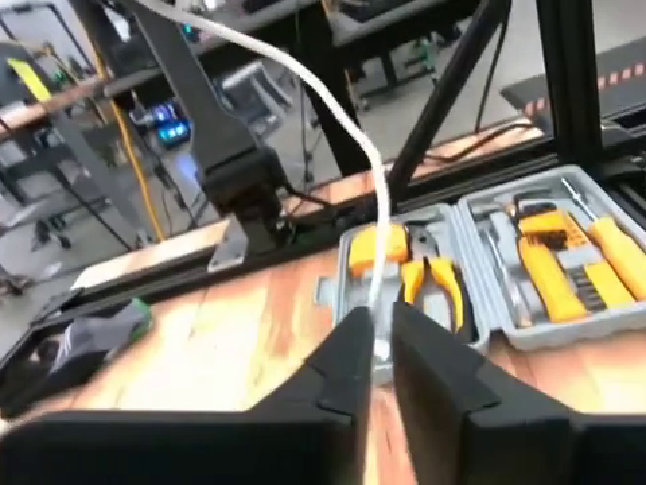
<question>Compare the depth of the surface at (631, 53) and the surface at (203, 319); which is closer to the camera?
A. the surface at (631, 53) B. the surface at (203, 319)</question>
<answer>B</answer>
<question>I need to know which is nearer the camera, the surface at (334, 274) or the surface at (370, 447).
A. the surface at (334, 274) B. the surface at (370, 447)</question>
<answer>B</answer>
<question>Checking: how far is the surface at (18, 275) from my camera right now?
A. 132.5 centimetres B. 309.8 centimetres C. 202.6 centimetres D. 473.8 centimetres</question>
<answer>B</answer>
